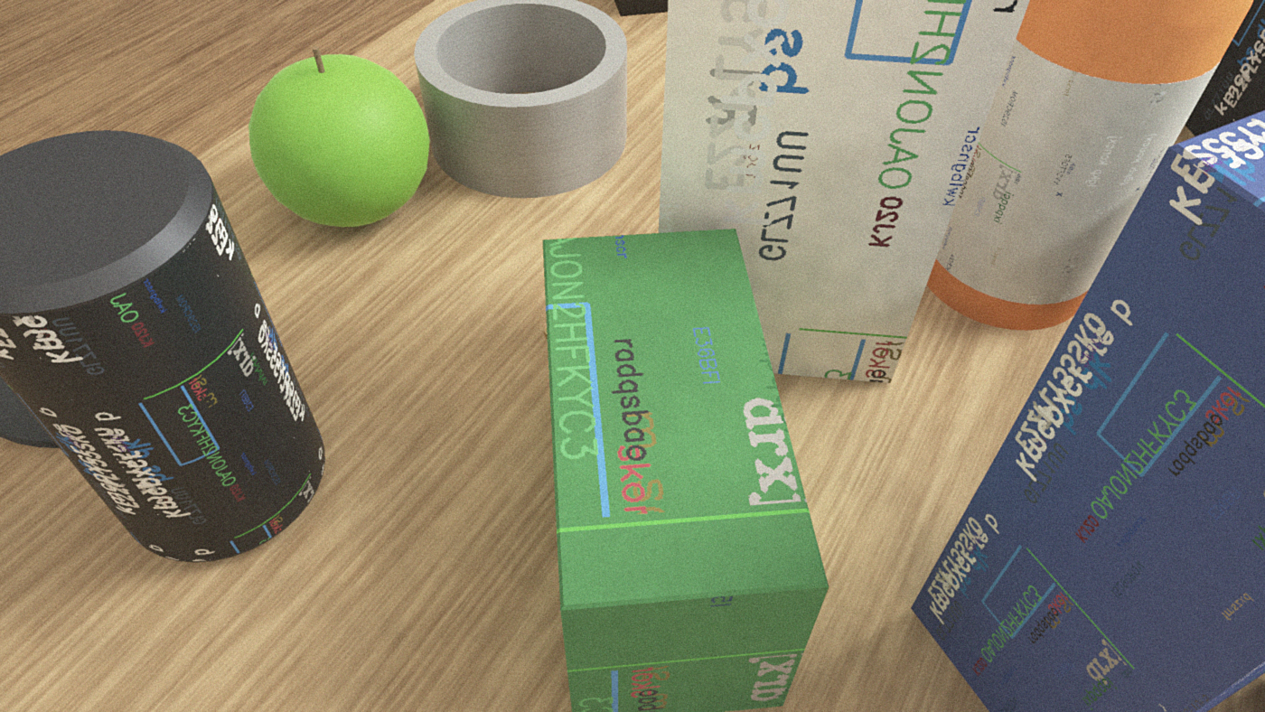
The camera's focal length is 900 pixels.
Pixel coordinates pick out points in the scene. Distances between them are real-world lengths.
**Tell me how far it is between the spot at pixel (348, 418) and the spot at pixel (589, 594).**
6.3 inches

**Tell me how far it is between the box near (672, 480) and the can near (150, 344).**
5.1 inches

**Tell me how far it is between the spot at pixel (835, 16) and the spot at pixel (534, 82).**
10.0 inches

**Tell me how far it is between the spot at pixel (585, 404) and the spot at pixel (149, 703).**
6.1 inches

